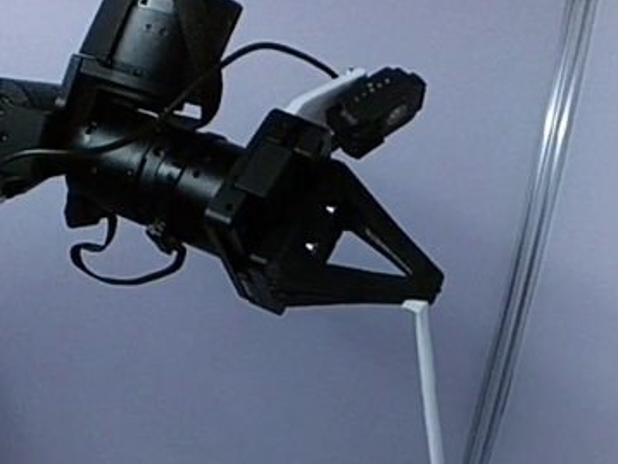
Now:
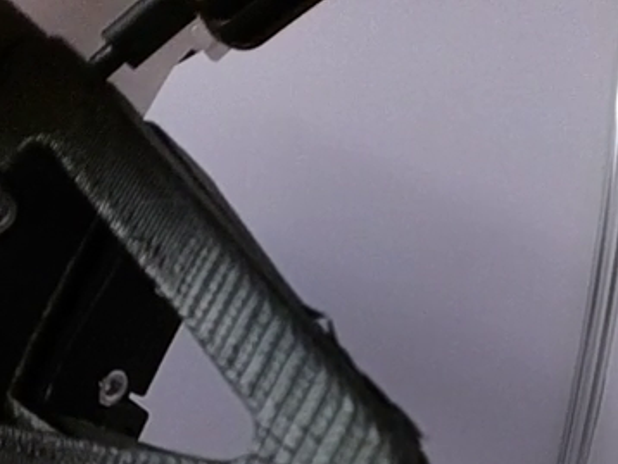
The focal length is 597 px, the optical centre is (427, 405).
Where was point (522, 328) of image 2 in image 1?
[442, 325]
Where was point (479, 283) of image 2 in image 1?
hidden
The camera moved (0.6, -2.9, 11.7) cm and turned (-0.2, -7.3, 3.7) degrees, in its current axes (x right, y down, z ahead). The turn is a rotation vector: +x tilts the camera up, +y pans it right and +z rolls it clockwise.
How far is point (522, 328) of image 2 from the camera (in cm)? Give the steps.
Same point in image 1: (442, 325)
Lens distortion: small
With the camera's turn undone = (442, 325) rotated by (0.2, 7.3, -3.7) degrees = (513, 319)
Shift in x = 513 - 522 = -9 px, too small to triangulate
Depth ≈ 72.2 cm
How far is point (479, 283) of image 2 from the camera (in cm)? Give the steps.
Same point in image 1: hidden, so can't triangulate
Depth ≈ 67.1 cm
